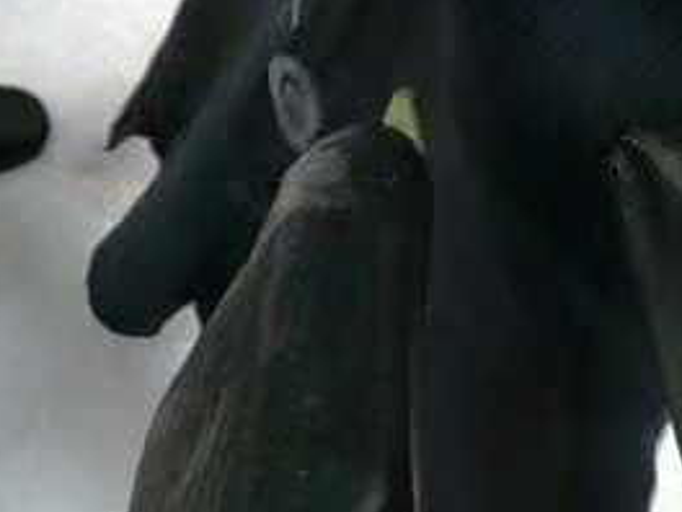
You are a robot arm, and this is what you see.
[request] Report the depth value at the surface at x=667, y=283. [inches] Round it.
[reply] 3in.
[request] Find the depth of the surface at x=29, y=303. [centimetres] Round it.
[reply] 77cm.
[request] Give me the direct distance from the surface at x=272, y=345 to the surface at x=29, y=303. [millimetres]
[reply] 736mm.
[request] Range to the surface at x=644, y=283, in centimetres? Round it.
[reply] 9cm.
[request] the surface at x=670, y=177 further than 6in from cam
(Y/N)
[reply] N.
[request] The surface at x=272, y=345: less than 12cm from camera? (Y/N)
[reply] Y.
